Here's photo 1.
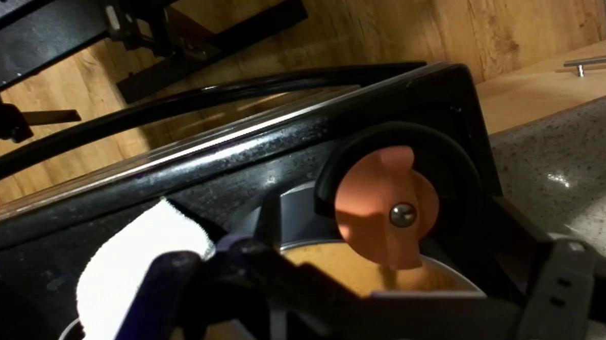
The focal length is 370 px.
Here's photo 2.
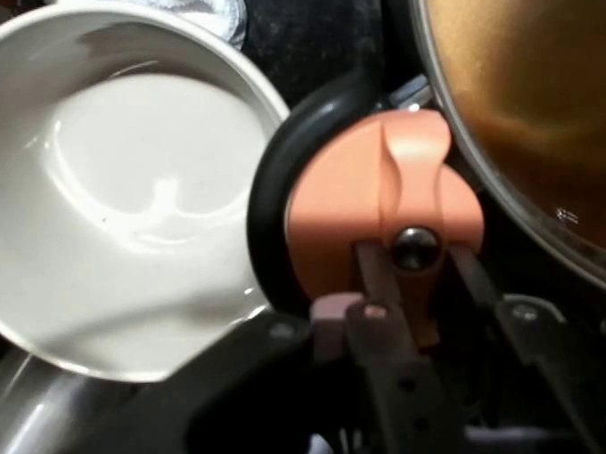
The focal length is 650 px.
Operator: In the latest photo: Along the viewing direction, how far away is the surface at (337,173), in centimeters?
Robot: 15.9 cm
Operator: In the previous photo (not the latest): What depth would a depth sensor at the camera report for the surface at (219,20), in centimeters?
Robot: 116.0 cm
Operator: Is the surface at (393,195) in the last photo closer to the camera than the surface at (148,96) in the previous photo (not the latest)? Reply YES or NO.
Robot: YES
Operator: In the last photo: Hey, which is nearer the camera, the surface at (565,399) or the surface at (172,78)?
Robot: the surface at (565,399)
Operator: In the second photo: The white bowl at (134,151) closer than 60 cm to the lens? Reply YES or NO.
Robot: YES
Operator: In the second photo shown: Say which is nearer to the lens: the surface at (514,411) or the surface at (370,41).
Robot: the surface at (514,411)
